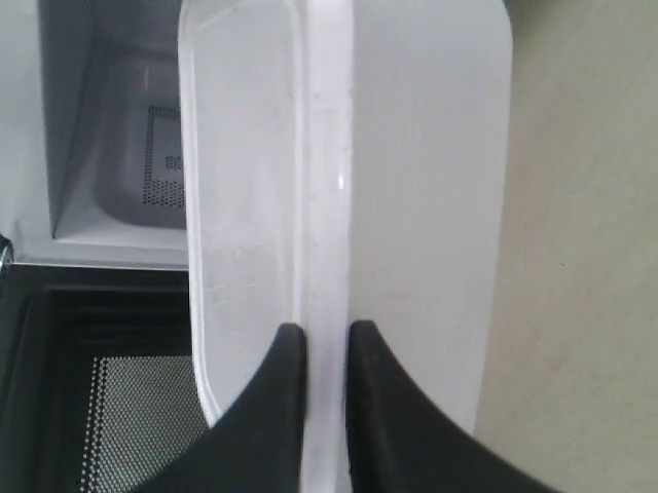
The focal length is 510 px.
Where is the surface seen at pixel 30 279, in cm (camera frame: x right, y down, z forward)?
(-19.0, 3.4, 32.7)

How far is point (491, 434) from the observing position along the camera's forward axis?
267mm

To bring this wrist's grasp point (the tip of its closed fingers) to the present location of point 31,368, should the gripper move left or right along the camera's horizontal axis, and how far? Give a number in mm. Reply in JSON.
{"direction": "left", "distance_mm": 168}

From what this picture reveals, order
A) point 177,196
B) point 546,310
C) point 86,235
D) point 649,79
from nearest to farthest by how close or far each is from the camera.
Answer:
point 649,79, point 546,310, point 86,235, point 177,196

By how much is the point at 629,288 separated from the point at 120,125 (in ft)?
1.355

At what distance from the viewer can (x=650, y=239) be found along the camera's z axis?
195 mm

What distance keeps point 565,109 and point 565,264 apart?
7.2 centimetres

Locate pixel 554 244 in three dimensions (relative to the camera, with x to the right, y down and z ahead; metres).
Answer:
(0.106, 0.009, 0.238)

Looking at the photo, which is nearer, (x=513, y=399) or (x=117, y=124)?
(x=513, y=399)

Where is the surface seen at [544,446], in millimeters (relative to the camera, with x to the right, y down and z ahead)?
(99, 101, 233)

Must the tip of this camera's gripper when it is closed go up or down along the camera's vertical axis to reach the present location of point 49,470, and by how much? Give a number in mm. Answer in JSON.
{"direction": "down", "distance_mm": 94}

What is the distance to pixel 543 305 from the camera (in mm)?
241

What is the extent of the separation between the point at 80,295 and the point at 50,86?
0.132 meters

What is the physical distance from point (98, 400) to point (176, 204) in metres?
0.175

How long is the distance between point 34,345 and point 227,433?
28.1 centimetres

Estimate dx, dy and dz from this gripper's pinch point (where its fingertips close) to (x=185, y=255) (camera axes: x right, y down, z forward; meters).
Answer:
(-0.106, -0.010, 0.259)

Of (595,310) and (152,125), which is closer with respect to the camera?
(595,310)

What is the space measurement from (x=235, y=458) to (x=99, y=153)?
0.403 metres

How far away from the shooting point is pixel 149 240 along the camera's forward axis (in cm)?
37.0

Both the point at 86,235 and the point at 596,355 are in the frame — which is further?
the point at 86,235

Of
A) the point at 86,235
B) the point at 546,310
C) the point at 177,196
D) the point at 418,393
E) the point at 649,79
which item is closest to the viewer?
the point at 418,393

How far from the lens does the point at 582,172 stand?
0.227 meters

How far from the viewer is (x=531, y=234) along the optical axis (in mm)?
252

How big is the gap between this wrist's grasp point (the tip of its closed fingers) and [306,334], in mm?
17

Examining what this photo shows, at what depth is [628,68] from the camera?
0.209 meters

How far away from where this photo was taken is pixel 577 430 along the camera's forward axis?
0.218 m

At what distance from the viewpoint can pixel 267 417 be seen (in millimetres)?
77
